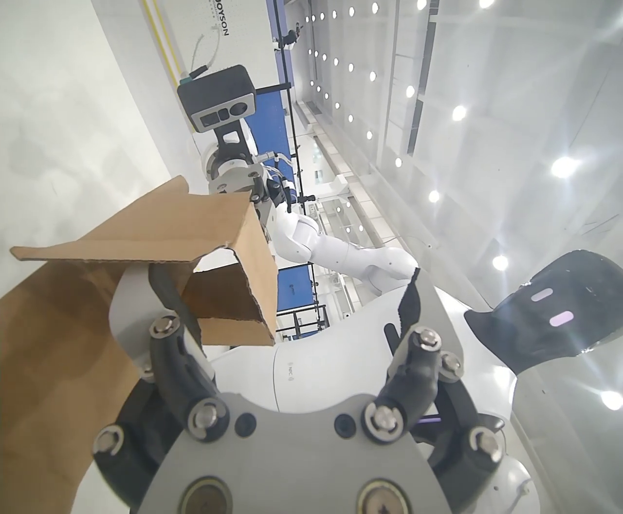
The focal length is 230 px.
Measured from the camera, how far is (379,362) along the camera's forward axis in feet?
1.40

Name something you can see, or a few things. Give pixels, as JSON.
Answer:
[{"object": "carton", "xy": [72, 311]}]

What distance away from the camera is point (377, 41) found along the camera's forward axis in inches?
185.00

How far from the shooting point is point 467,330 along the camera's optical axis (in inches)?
16.47

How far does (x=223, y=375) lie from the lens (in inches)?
20.70

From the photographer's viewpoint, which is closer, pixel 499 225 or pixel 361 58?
pixel 499 225

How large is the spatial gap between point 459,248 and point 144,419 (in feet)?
18.34

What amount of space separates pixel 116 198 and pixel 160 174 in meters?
0.20

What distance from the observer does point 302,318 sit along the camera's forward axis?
408.1 centimetres

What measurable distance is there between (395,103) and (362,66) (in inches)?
54.24

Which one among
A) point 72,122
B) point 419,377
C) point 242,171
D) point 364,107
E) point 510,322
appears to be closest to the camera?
point 419,377

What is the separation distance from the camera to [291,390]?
1.540 feet

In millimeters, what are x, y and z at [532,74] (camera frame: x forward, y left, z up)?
(2704, -3118, 2478)

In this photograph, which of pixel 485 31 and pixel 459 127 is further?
pixel 459 127

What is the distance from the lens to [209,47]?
2.18 meters

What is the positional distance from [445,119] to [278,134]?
3.39 metres

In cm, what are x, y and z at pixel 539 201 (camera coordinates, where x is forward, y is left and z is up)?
(317.2, -353.6, 87.7)

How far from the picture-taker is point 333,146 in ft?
24.98
